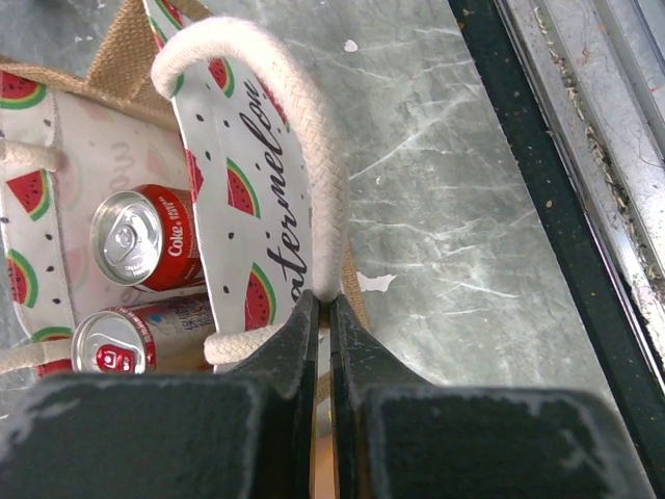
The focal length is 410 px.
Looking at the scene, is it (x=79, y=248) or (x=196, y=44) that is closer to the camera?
(x=196, y=44)

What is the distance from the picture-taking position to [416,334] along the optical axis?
0.289 m

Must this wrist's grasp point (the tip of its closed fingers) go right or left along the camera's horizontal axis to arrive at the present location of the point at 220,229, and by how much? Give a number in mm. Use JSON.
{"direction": "left", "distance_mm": 49}

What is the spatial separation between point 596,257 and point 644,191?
4.8 cm

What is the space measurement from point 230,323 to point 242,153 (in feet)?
0.293

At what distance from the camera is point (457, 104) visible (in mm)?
276

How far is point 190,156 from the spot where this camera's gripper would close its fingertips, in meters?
0.084

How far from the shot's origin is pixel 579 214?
0.269 m

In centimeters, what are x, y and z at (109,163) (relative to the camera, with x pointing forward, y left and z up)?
(26.8, 14.7, 5.9)

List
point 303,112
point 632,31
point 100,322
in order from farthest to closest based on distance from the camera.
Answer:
point 632,31
point 100,322
point 303,112

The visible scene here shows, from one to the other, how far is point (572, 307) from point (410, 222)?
4.56 inches

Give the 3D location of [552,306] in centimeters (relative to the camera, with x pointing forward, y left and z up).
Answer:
(25.9, -14.2, -3.4)

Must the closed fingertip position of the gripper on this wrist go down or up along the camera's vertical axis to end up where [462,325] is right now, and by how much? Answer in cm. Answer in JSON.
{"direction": "down", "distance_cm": 3.2}

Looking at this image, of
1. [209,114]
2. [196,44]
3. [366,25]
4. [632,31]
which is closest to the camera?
[196,44]

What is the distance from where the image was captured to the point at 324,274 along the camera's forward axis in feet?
0.396

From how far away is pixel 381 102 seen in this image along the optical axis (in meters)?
0.294

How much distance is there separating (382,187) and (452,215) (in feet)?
0.175

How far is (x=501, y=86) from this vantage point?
0.282 metres

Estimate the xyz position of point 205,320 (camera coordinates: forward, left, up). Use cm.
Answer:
(24.8, 7.7, -4.2)

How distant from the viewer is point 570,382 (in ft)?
0.841

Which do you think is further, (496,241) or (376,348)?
(496,241)

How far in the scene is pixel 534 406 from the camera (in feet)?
0.110

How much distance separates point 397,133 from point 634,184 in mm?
150

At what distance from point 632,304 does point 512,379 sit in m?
0.087

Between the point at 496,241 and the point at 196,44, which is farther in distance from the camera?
the point at 496,241

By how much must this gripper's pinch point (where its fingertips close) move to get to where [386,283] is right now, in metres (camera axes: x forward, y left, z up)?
(0.147, -0.038, -0.004)

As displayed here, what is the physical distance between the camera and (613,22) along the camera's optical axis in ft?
0.800
